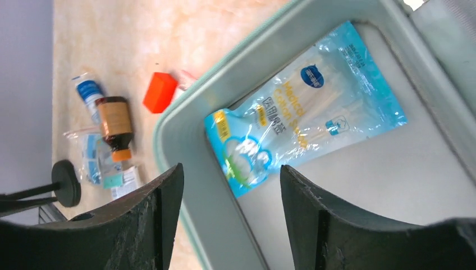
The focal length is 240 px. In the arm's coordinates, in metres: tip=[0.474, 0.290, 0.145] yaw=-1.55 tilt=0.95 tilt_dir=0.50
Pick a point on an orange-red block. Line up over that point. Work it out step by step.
Orange-red block: pixel (159, 93)
Going straight down, the gripper lands at: (288, 152)
Gap right in the picture ≈ -0.175 m
Gap up in the picture ≈ 0.066 m
Picture right, in the arm's axes = (cos(yaw), sin(yaw)) = (cos(-1.55), sin(-1.55)) = (0.021, -1.000)
Picture up, in the arm's axes = (-sin(yaw), cos(yaw)) = (1.000, 0.021)
Move = gap right × picture right + gap up × picture up = -0.175 × (0.021, -1.000) + 0.066 × (1.000, 0.021) = (0.062, 0.176) m
New position = tip + move = (0.474, 0.290) + (0.062, 0.176) = (0.536, 0.466) m
Length of the move = √(0.062² + 0.176²) = 0.187 m
Lined up before the move (within 0.02 m)? 0.187 ≥ 0.02, so no
